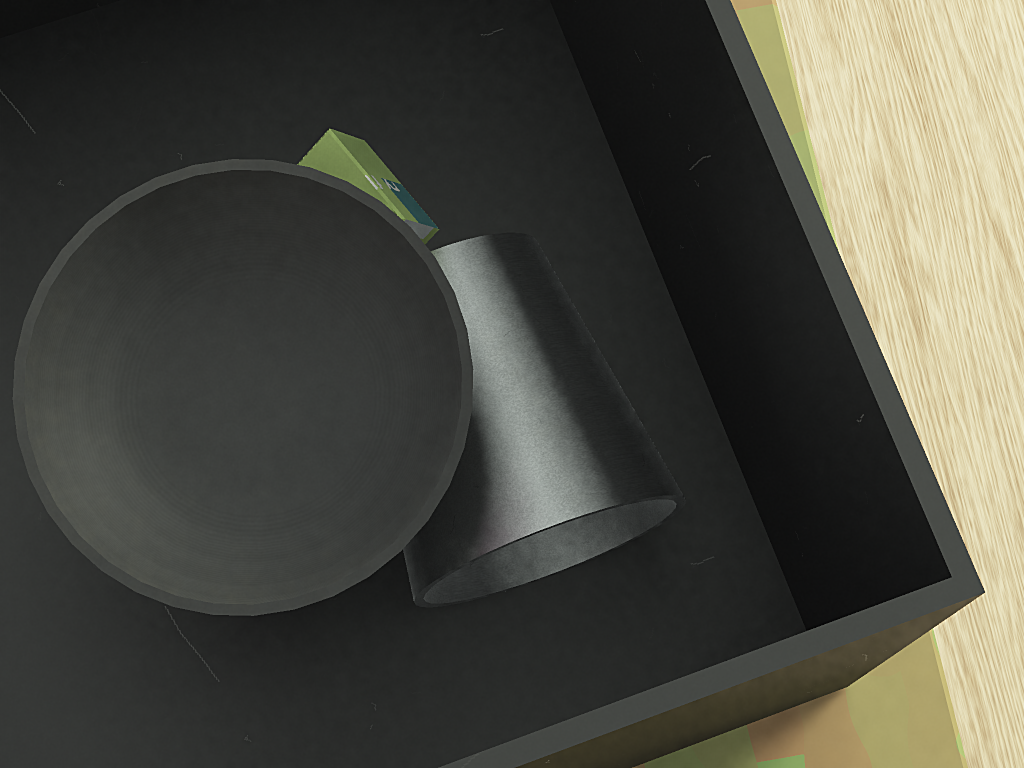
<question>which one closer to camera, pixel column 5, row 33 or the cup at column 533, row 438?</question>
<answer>The cup at column 533, row 438</answer>
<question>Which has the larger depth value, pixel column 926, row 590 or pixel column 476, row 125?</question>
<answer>Pixel column 476, row 125</answer>
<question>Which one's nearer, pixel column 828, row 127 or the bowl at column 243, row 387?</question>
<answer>The bowl at column 243, row 387</answer>
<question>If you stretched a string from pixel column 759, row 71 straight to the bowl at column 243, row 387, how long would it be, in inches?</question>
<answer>Approximately 6.8 inches</answer>
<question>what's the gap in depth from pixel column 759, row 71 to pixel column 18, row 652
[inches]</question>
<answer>Approximately 4.8 inches</answer>
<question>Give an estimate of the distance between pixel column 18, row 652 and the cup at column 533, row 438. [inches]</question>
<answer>Approximately 7.1 inches</answer>
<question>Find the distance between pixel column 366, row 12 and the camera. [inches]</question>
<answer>Approximately 28.0 inches</answer>
